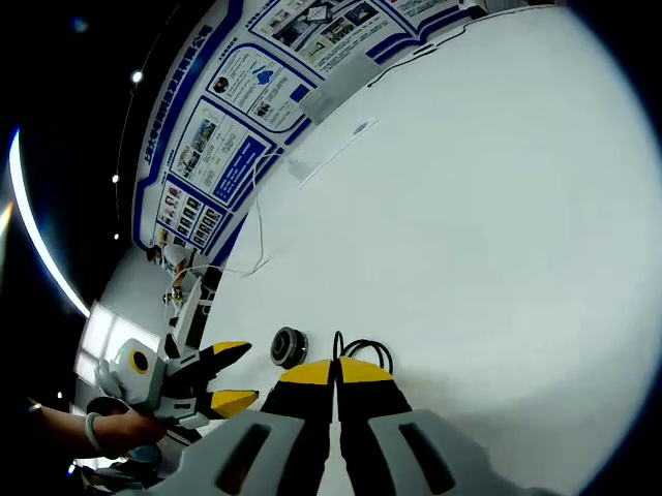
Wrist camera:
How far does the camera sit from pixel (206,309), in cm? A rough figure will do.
Roughly 190 cm.
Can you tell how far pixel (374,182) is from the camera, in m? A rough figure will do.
Roughly 0.26 m.
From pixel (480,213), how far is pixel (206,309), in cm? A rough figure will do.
Roughly 234 cm.
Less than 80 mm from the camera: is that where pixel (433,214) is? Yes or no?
No.
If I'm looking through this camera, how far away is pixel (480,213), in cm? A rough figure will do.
Roughly 13 cm.
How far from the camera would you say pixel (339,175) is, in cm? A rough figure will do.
Roughly 36 cm.
